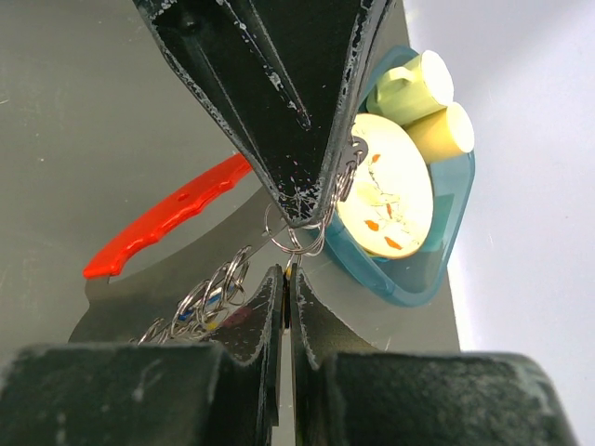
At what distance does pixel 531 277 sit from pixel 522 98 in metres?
0.292

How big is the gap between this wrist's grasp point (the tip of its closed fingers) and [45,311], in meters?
0.238

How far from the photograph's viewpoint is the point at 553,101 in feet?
1.832

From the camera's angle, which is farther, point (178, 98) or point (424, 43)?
point (424, 43)

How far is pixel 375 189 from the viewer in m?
0.504

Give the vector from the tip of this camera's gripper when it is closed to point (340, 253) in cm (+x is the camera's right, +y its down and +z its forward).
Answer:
(5.1, 0.9, 24.9)

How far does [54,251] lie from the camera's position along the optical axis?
29.1cm

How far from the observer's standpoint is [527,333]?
0.582 m

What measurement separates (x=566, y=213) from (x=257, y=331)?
62.2 cm

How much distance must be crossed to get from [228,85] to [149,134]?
0.279 metres

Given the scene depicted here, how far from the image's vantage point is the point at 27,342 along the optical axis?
0.270 m

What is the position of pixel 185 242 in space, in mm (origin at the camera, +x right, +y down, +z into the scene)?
(-111, 16, 361)

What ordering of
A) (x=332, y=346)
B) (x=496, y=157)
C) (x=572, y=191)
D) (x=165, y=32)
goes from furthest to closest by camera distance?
(x=496, y=157) → (x=572, y=191) → (x=165, y=32) → (x=332, y=346)

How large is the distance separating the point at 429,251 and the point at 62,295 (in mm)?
439

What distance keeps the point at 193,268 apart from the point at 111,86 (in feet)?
0.627

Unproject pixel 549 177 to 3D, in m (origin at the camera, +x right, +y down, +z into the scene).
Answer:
(0.394, -0.075, 0.562)

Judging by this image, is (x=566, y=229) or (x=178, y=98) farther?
(x=566, y=229)

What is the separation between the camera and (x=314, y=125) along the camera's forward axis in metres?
0.111

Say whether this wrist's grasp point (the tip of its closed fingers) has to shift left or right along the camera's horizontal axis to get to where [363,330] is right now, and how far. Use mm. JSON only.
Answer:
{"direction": "right", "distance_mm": 94}

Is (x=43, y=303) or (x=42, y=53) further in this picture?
(x=42, y=53)

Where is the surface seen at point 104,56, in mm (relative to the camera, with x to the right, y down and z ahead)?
(-184, -162, 344)

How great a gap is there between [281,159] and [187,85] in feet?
0.119

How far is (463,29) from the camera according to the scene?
0.666m

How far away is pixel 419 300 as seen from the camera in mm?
445

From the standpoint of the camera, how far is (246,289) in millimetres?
402

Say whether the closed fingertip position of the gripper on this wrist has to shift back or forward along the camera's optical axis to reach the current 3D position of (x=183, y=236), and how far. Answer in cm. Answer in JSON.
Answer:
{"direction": "forward", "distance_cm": 21.2}

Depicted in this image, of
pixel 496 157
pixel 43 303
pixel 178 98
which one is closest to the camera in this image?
pixel 43 303
